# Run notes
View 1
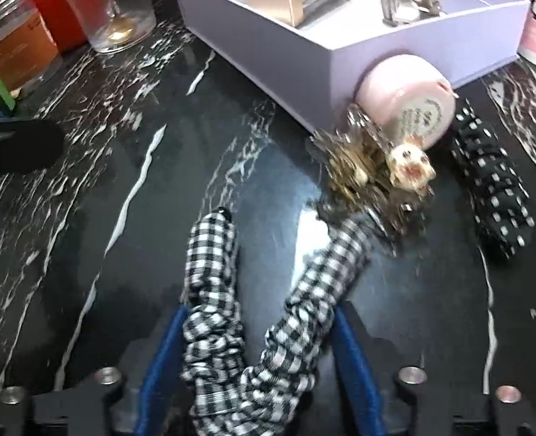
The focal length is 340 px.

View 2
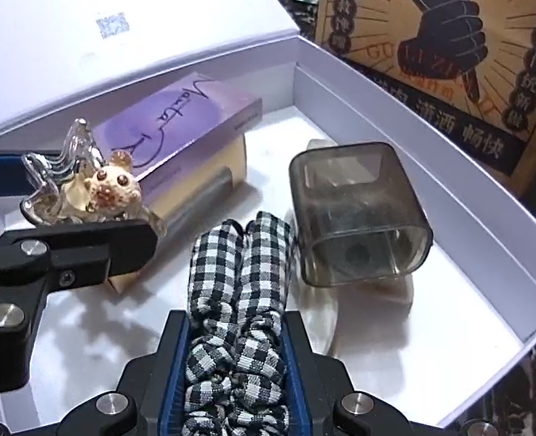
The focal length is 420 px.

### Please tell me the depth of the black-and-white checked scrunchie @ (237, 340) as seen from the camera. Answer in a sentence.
Judging by eye, the black-and-white checked scrunchie @ (237, 340) is 101 mm from the camera.

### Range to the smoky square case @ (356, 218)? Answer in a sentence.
The picture puts the smoky square case @ (356, 218) at a depth of 134 mm.

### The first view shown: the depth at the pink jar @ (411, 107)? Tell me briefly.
The depth of the pink jar @ (411, 107) is 135 mm.

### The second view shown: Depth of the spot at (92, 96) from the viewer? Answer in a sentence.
From the lens, the spot at (92, 96) is about 210 mm away.

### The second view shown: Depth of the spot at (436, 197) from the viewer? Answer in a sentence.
The camera sees the spot at (436, 197) at a depth of 199 mm.

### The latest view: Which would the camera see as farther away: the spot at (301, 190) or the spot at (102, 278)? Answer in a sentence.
Between the spot at (301, 190) and the spot at (102, 278), the one lying at greater depth is the spot at (301, 190).

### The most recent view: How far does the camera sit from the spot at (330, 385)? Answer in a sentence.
Along the camera's viewing axis, the spot at (330, 385) is 89 mm out.

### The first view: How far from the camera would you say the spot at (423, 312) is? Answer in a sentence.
The distance from the camera to the spot at (423, 312) is 122 mm.

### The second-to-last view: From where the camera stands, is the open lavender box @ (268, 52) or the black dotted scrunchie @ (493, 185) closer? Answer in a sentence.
Between the open lavender box @ (268, 52) and the black dotted scrunchie @ (493, 185), the one more in the foreground is the black dotted scrunchie.

